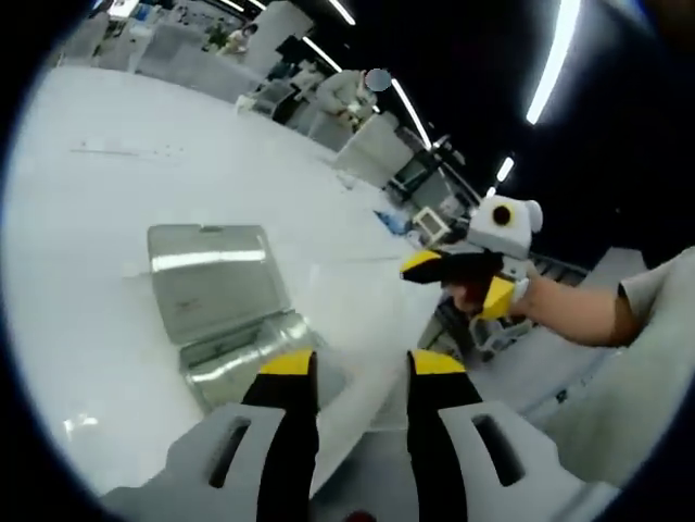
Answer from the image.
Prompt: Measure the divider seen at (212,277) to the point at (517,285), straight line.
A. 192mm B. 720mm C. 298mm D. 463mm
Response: C

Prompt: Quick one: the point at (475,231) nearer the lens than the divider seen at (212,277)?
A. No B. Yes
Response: A

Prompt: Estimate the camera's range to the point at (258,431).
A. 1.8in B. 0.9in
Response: A

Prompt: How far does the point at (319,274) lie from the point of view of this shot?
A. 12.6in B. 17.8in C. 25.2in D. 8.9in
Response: B

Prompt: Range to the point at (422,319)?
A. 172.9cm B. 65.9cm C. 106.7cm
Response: B

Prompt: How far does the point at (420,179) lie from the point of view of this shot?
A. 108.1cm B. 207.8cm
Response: B

